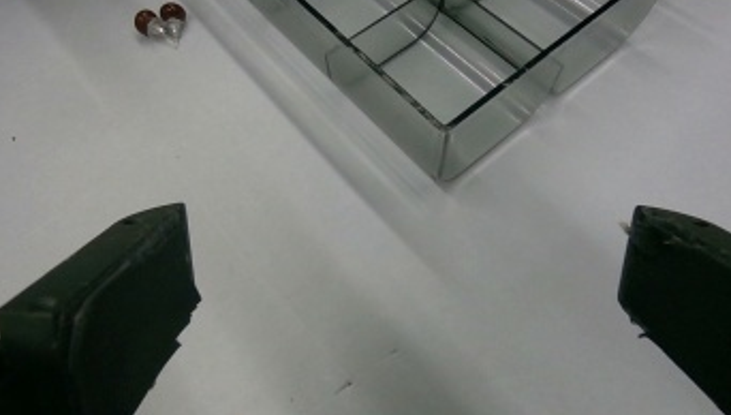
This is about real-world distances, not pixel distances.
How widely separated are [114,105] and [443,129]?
0.150 metres

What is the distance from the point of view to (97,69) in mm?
210

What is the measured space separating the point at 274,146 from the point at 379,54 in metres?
0.062

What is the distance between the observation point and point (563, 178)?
0.175 metres

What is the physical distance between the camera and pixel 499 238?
0.166 metres

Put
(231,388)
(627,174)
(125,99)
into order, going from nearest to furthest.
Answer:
(231,388) → (627,174) → (125,99)

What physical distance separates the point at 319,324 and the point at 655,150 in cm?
14.2

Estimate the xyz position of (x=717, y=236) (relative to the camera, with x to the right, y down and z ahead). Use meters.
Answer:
(0.057, 0.005, 0.074)

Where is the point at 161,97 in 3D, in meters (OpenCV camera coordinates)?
(-0.089, -0.048, 0.201)

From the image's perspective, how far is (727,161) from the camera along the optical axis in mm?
174

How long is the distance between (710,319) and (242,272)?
0.446 ft

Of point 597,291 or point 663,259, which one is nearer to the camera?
point 663,259

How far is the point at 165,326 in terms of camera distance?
7.8cm

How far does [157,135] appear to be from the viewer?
19.3cm

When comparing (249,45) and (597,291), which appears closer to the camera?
(597,291)

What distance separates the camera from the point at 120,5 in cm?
22.7

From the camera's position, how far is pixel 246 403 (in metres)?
0.149

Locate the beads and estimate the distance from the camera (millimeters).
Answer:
(159, 20), 210 millimeters
